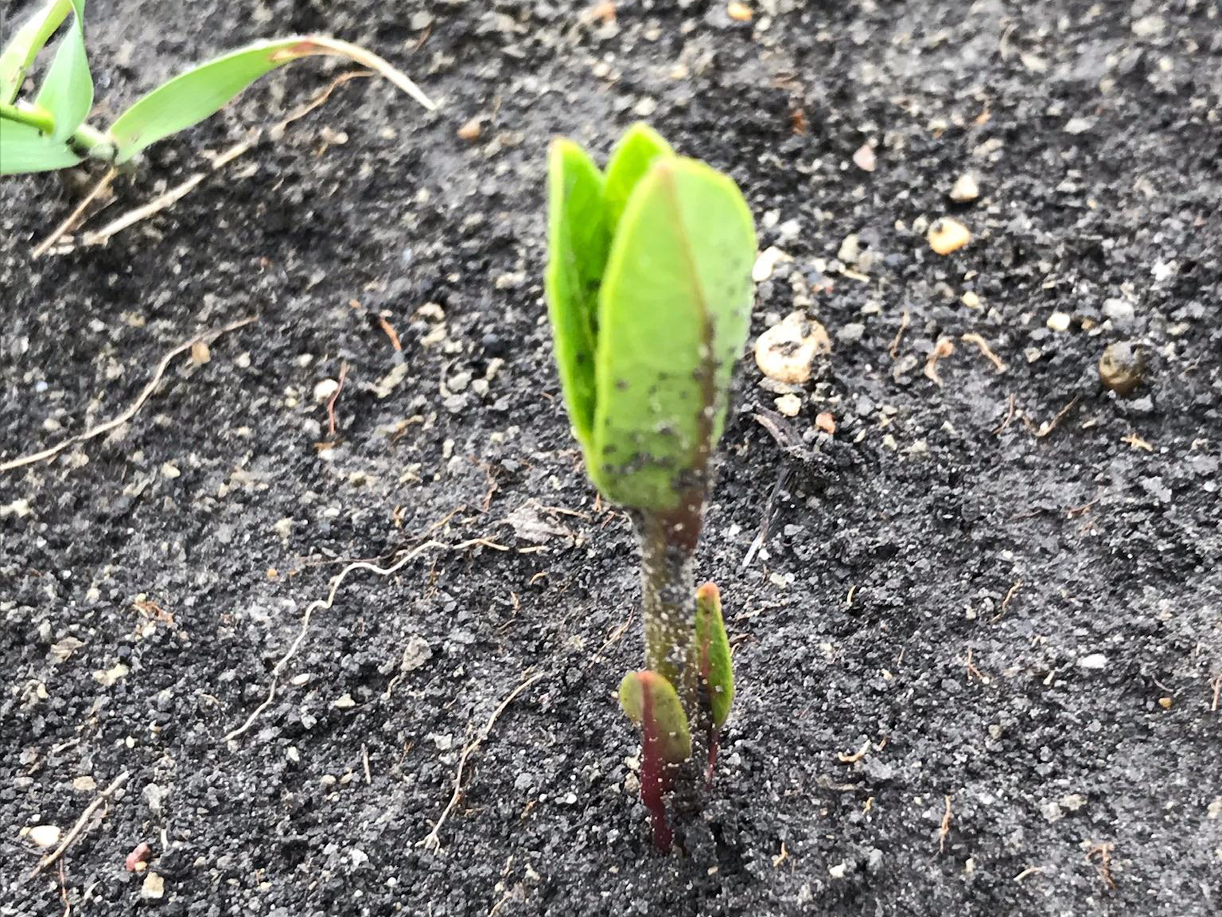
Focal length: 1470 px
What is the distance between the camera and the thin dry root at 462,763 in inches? 6.2 in
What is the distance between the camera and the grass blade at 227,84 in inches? 6.4 in
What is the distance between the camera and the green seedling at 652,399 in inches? 4.2 in
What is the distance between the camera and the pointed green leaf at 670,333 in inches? 4.1 in
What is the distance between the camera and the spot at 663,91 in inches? 7.5 in
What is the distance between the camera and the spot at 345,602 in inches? 6.5 in
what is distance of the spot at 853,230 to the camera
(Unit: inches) 7.1 in
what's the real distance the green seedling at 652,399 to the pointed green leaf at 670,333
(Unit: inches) 0.2 in
